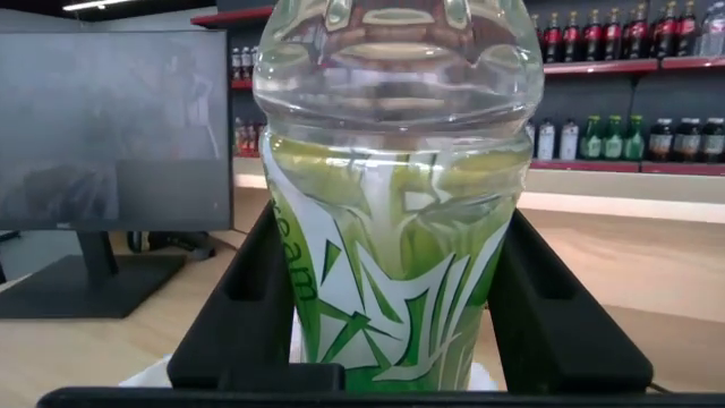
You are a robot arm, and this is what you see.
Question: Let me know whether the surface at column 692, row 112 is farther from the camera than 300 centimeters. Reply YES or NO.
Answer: NO

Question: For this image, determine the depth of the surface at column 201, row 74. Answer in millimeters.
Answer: about 507 millimeters

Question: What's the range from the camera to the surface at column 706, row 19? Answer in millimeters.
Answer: about 1321 millimeters

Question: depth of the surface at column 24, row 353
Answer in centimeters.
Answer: about 45.7 centimeters

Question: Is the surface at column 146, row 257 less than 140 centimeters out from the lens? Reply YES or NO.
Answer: YES

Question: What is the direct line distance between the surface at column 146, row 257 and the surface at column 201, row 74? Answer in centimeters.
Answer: about 35.0 centimeters

